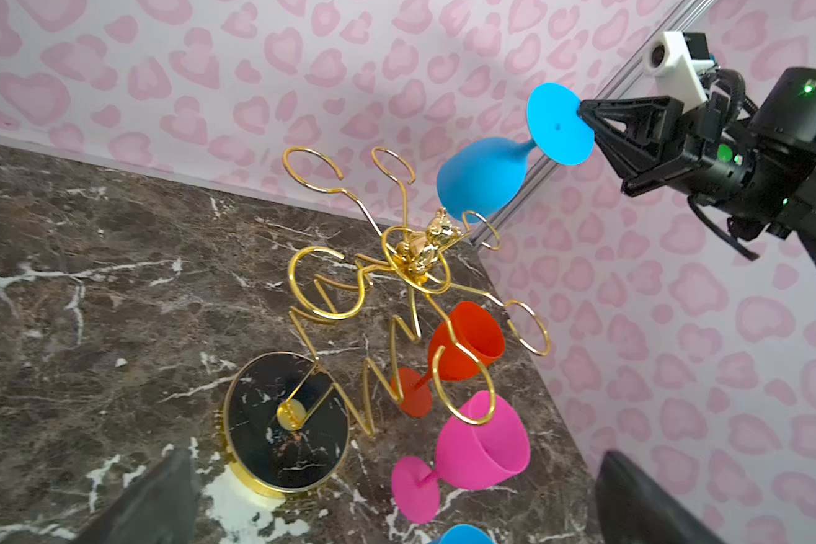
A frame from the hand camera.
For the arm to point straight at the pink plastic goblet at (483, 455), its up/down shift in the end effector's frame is 28.7 cm down.
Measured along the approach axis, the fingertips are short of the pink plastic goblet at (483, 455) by 22.2 cm.
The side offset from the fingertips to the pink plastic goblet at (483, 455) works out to 9.7 cm to the right.
